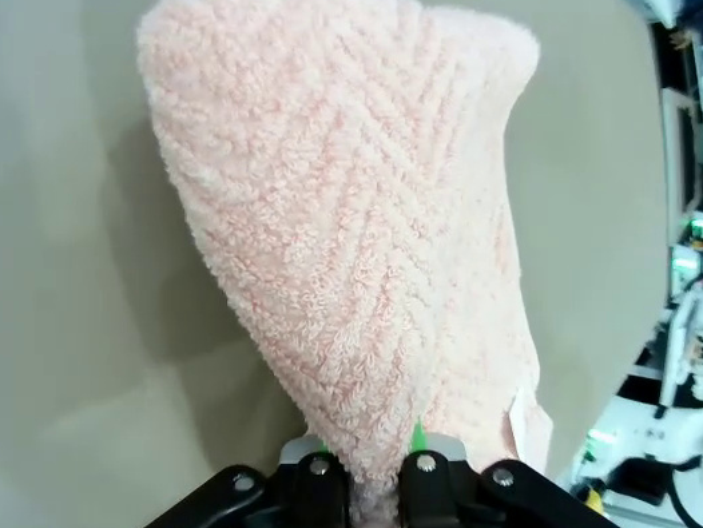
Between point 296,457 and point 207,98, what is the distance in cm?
9.2

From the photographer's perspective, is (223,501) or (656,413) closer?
(223,501)

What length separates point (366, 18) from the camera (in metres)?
0.115

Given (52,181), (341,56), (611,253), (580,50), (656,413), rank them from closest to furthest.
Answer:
1. (341,56)
2. (52,181)
3. (580,50)
4. (611,253)
5. (656,413)

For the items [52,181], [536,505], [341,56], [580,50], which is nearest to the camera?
[536,505]

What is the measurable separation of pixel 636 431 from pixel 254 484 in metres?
0.941

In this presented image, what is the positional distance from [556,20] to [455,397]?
0.396 m

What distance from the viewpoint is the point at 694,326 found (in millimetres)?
2075

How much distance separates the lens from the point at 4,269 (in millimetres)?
125

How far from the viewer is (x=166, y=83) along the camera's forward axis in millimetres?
103

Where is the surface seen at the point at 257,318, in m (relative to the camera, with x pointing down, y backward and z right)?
(0.013, -0.113, -0.022)

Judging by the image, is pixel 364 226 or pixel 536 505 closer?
pixel 536 505

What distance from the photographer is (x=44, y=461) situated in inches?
5.28

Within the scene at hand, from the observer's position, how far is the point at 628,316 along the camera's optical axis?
2.105ft

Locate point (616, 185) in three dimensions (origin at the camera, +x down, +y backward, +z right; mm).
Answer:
(-104, -555, 339)

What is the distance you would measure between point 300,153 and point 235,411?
0.401 feet

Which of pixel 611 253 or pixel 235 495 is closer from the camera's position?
pixel 235 495

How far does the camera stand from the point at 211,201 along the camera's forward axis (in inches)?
4.34

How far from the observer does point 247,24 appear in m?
0.102

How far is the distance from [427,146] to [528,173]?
0.267 metres

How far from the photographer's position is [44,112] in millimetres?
130

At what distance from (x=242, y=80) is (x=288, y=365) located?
0.221ft

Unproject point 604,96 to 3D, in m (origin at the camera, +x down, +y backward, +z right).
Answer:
(-0.206, -0.512, 0.306)
